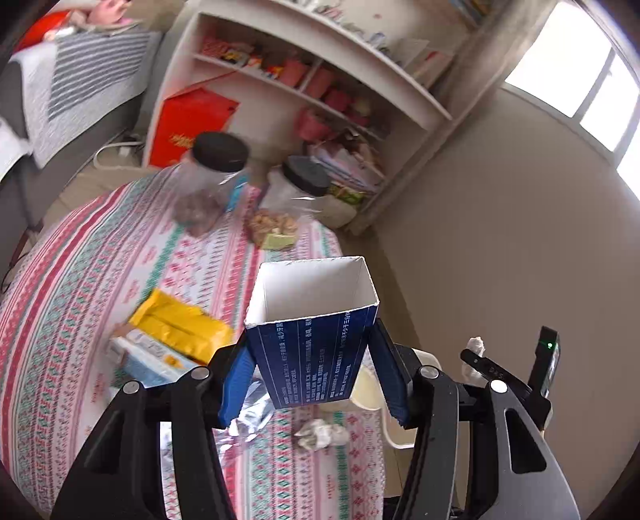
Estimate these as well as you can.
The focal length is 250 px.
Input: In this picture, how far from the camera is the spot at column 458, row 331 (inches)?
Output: 27.7 inches
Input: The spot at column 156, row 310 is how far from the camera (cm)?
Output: 26.4 centimeters
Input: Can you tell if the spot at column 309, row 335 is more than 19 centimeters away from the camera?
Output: No
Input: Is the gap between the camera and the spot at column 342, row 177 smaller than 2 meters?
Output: Yes
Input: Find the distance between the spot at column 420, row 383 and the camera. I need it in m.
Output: 0.068 meters
